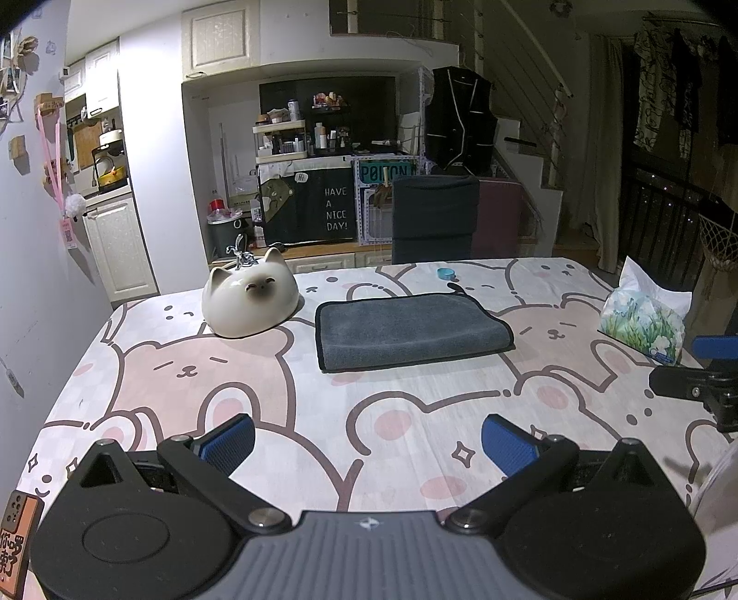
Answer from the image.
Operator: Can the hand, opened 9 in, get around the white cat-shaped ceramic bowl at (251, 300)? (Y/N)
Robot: Y
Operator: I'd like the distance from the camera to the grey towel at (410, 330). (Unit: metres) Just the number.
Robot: 0.544
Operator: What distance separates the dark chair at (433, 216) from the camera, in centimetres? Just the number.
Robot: 133.1
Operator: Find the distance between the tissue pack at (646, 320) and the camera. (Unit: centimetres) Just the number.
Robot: 46.4
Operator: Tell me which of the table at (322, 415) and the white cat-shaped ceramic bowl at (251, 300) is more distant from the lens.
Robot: white cat-shaped ceramic bowl
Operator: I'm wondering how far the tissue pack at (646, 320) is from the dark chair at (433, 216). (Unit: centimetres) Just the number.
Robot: 100.7
